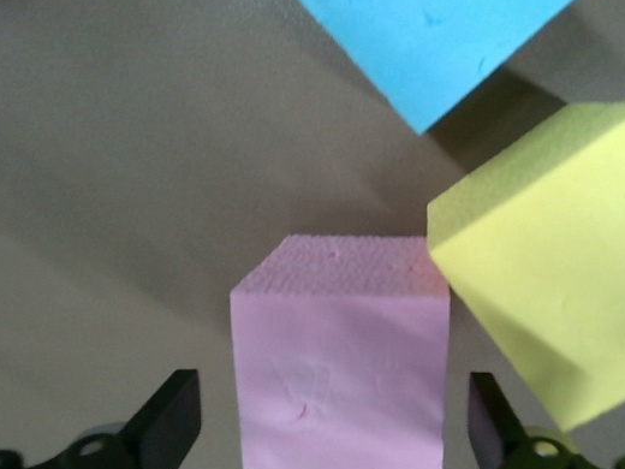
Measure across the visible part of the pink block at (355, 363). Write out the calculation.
True span ≈ 5.9 cm
Edges: (233, 358), (444, 368)
Span in pixels = √((444 − 233)² + (368 − 358)²) = 211 px
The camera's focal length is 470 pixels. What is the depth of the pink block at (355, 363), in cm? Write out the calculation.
Distance from the camera = focal length × true span ÷ span in pixels = 470 × 5.9 ÷ 211 = 13.1 cm
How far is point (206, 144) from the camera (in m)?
0.180
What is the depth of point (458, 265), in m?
0.114
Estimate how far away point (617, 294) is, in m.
0.110
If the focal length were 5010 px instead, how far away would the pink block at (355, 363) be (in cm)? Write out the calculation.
Distance from the camera = focal length × true span ÷ span in pixels = 5010 × 5.9 ÷ 211 = 140.1 cm
